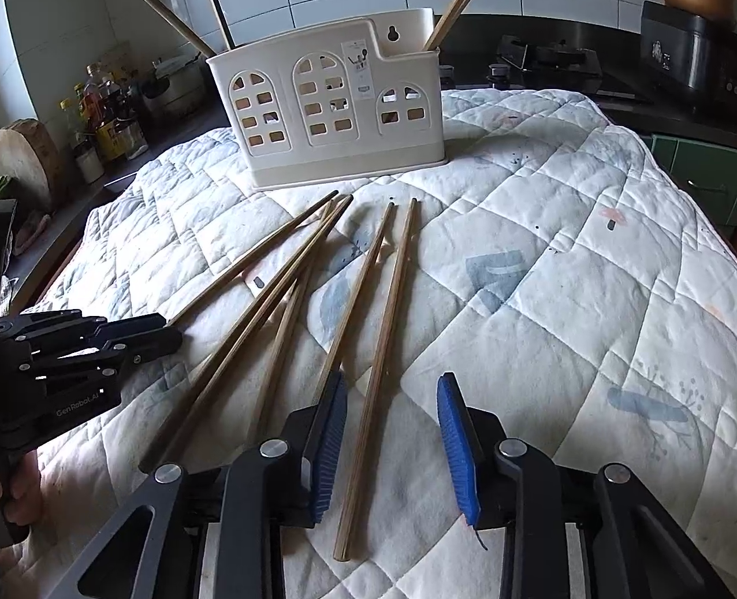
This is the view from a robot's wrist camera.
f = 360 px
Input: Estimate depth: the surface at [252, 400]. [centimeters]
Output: 17.6 centimeters.
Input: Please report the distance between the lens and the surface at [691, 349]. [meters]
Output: 0.137 meters.
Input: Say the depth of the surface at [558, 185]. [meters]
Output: 0.256 meters.
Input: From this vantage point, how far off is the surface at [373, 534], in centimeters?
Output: 12.2 centimeters.
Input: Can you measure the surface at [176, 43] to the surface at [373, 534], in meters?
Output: 1.321 meters.
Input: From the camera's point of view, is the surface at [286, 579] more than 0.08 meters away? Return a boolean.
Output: True
